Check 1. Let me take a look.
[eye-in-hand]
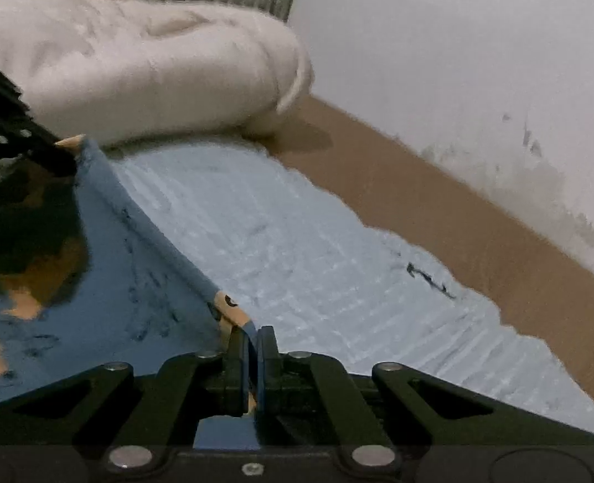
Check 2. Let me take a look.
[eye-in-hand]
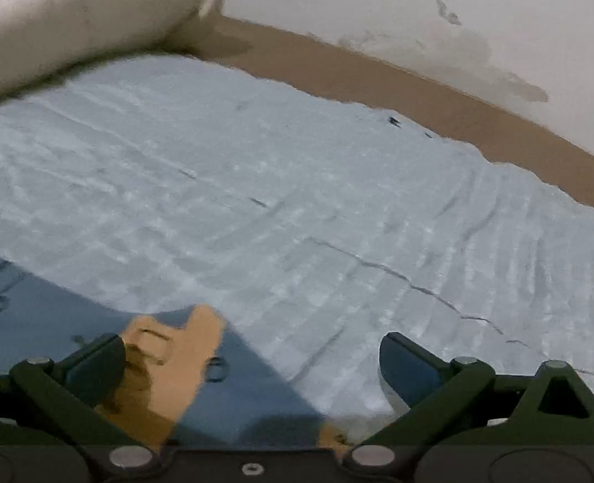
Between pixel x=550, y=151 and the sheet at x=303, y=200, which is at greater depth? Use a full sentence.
Between pixel x=550, y=151 and the sheet at x=303, y=200, the one lying at greater depth is pixel x=550, y=151.
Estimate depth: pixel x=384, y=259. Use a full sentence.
Pixel x=384, y=259 is at a depth of 26.3 centimeters.
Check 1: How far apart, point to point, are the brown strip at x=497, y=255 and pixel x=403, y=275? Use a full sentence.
Measured in 3D, the distance from the brown strip at x=497, y=255 to pixel x=403, y=275 is 43.5 centimeters.
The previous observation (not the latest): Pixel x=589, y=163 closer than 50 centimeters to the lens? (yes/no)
no
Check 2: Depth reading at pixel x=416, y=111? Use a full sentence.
Pixel x=416, y=111 appears at a camera distance of 78.9 centimeters.
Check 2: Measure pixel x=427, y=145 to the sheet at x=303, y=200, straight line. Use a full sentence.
The direct distance between pixel x=427, y=145 and the sheet at x=303, y=200 works out to 21.7 centimeters.
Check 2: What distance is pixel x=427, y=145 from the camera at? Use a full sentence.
From the lens, pixel x=427, y=145 is about 44.7 centimeters away.
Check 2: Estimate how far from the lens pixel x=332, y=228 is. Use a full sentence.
From the lens, pixel x=332, y=228 is about 28.1 centimeters away.
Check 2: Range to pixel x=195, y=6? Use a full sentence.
The camera is separated from pixel x=195, y=6 by 70.1 centimeters.
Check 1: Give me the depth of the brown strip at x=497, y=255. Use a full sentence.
The brown strip at x=497, y=255 sits 81.3 centimeters from the camera.
